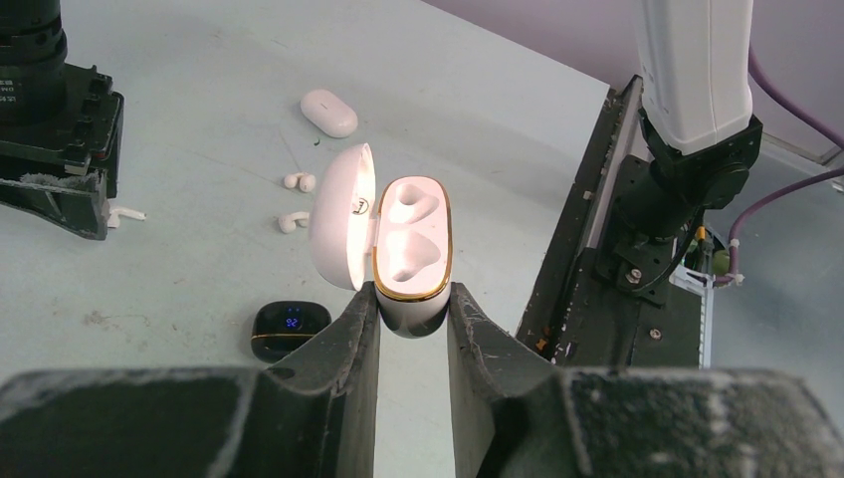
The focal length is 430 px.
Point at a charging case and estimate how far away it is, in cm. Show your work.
Location: (396, 233)
Edge pixels: (315, 203), (449, 273)
Size in pixels = sqrt((449 - 315)^2 + (273 - 203)^2) = 151 px
Real size ≈ 4.1 cm
Depth = focal length * real size / size in pixels = 430 * 4.1 / 151 = 11.7 cm
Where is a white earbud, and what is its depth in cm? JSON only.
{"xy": [306, 179], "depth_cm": 38.4}
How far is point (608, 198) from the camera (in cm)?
46.5
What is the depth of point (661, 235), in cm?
41.4
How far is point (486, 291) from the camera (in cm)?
36.7
